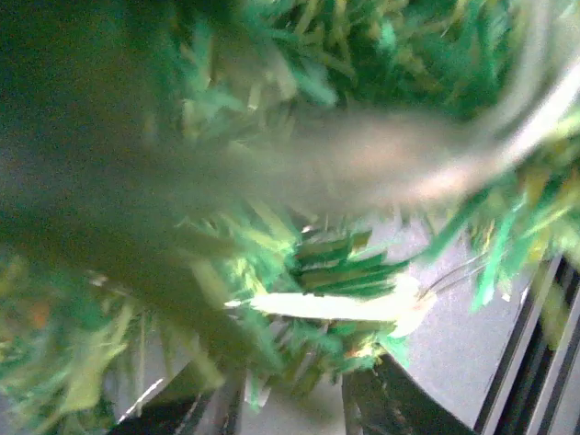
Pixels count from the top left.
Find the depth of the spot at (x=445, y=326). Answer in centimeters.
27.6 centimeters
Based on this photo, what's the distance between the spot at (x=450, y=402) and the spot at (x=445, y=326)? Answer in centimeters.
5.5 centimeters
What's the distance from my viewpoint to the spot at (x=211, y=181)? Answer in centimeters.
5.5 centimeters
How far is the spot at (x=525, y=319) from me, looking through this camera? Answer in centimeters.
29.2 centimeters
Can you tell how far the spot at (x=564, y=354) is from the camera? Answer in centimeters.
29.3 centimeters
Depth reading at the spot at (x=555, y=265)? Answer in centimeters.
30.8 centimeters
